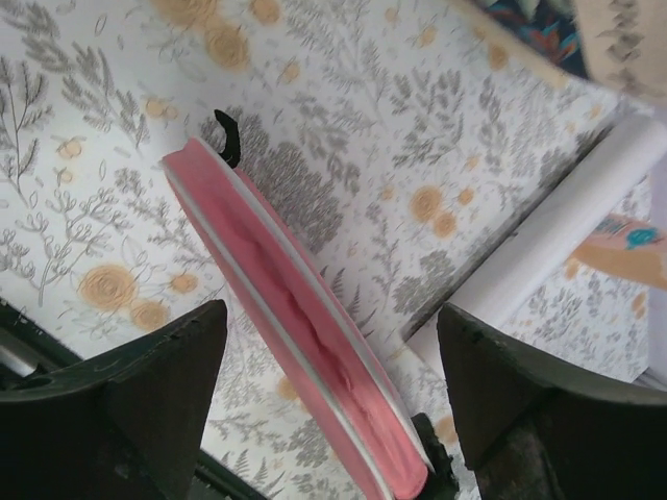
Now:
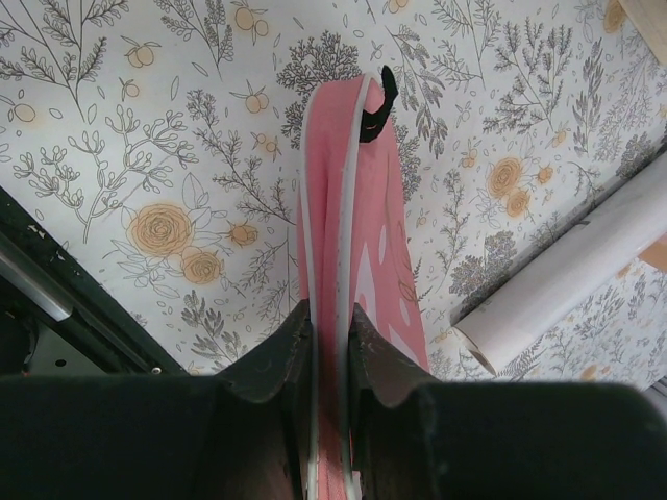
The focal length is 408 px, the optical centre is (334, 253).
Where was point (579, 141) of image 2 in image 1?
[493, 162]
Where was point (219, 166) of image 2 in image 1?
[152, 227]
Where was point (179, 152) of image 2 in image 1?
[115, 221]
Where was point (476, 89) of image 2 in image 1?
[379, 132]
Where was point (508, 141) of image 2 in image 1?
[421, 171]
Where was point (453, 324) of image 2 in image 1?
[405, 341]
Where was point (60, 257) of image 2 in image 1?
[22, 321]
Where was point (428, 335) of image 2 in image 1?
[382, 355]
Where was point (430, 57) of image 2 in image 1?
[329, 113]
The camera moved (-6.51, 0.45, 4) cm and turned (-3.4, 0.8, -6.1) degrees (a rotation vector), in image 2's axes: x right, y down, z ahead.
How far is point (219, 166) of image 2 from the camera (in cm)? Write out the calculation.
In image 1: (152, 227)
Lens distortion: small
Corrected for the turn = (152, 227) rotated by (3.4, -0.8, 6.1) degrees = (149, 183)
Disparity in x = 149 - 219 = -70 px
Pixels from centre = 149 - 334 = -185 px
Depth = (focal length × move right - pixels from centre × move ahead) / disparity = (408 × (-6.51) - (-185) × 4) / (-70) = (-2656.08 - (-740)) / (-70) = -1916.08 / (-70) = 27.4 cm
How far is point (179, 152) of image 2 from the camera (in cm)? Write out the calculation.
In image 1: (115, 221)
Lens distortion: small
Corrected for the turn = (115, 221) rotated by (3.4, -0.8, 6.1) degrees = (112, 172)
Disparity in x = 112 - 179 = -67 px
Pixels from centre = 112 - 334 = -222 px
Depth = (focal length × move right - pixels from centre × move ahead) / disparity = (408 × (-6.51) - (-222) × 4) / (-67) = (-2656.08 - (-888)) / (-67) = -1768.08 / (-67) = 26.4 cm
